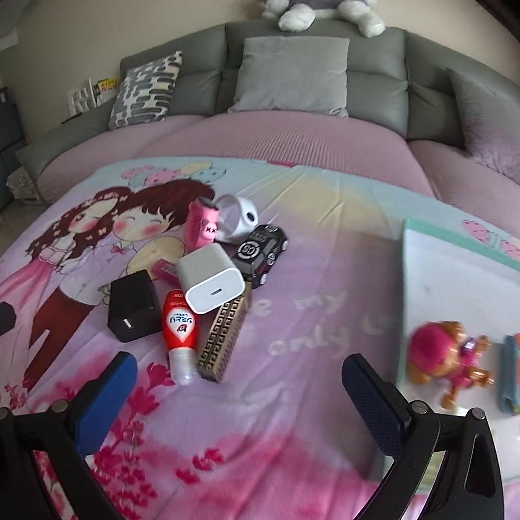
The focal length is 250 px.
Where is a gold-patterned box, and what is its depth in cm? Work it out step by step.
Pixel: (223, 340)
Edges: (212, 325), (238, 335)
Apparent size = sqrt((238 - 212)^2 + (335 - 325)^2) = 28 px
Actual size: about 1.9 cm
Depth = focal length * actual size / apparent size = 250 * 1.9 / 28 = 17.0 cm
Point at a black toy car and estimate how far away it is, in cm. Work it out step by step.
Pixel: (261, 254)
Edges: (242, 241), (274, 263)
Apparent size = sqrt((274 - 242)^2 + (263 - 241)^2) = 39 px
Actual size: about 3.4 cm
Depth = focal length * actual size / apparent size = 250 * 3.4 / 39 = 21.8 cm
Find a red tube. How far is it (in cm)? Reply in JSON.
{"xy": [179, 332], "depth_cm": 17.0}
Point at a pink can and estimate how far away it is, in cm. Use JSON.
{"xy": [201, 224], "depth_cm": 22.1}
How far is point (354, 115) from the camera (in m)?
0.634
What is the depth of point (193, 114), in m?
0.917
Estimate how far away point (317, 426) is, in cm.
12.9
